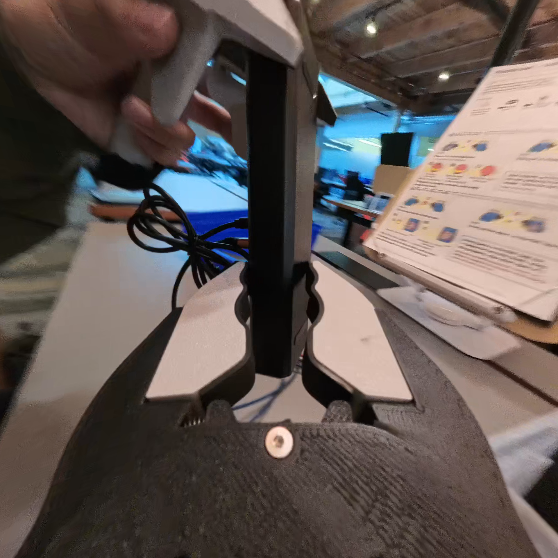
Estimate, in the real 3D scene, the distance from pixel (55, 351) to pixel (85, 92).
27.8 centimeters
Estimate, in the real 3D scene, the distance from pixel (323, 108) to pixel (313, 333).
13.4 centimeters
Estimate, in the real 3D scene, the distance from pixel (251, 123) to pixel (417, 331).
45.5 centimeters
How far back from the lens is pixel (123, 302)?
36.9 centimeters
What's the z-distance of pixel (55, 351) from the camera?
27.2 centimeters
the camera and pixel (323, 108) less than 7 centimeters apart?
No
